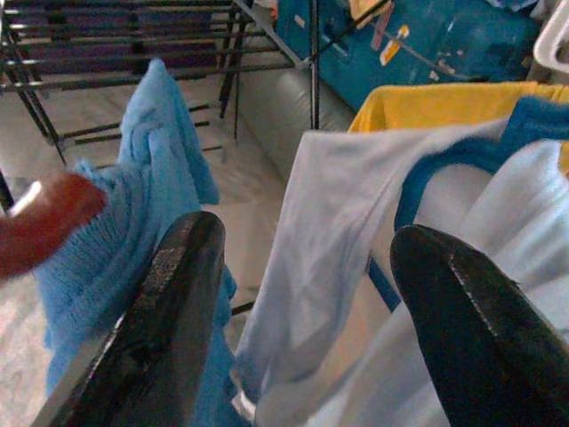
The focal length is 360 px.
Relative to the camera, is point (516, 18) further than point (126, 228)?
Yes

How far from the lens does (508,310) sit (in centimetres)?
6.4

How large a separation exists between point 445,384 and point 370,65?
66.5 centimetres

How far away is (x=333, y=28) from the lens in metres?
0.71

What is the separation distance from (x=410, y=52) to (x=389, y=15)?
0.258 feet

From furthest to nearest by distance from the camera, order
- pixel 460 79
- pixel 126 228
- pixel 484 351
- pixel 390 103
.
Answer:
1. pixel 460 79
2. pixel 390 103
3. pixel 126 228
4. pixel 484 351

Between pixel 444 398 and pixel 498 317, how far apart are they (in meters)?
0.03

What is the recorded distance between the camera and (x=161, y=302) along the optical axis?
6.2 centimetres

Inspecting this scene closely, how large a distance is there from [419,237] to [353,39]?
67.7cm

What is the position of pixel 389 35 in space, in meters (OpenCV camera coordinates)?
(0.171, -0.298, 0.608)

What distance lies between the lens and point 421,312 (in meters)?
0.09

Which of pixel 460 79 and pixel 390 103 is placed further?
pixel 460 79

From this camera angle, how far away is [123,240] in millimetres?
90

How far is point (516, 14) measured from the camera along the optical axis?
536 mm

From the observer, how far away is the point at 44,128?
3.349 feet

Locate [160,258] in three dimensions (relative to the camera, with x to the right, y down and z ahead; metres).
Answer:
(-0.025, 0.009, 0.071)

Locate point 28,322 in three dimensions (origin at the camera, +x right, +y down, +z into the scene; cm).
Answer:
(-57.4, 24.5, 79.6)

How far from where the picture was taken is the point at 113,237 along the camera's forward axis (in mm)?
88

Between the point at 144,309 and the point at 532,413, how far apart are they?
0.207 ft

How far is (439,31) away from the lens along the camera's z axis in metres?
0.54

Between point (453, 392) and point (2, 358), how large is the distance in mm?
956

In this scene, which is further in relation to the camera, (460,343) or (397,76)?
(397,76)

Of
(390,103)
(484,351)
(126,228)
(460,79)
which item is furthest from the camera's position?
(460,79)
